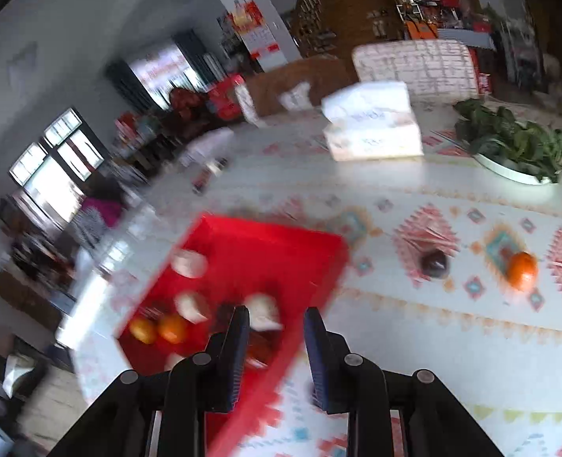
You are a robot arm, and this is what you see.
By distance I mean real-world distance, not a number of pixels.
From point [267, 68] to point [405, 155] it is 254cm.
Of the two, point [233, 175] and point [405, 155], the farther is point [233, 175].
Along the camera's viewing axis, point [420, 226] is 23cm out.
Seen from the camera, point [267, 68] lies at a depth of 223cm.
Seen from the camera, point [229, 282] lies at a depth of 28cm.
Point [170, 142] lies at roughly 332cm from the camera.
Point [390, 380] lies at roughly 6cm from the camera.
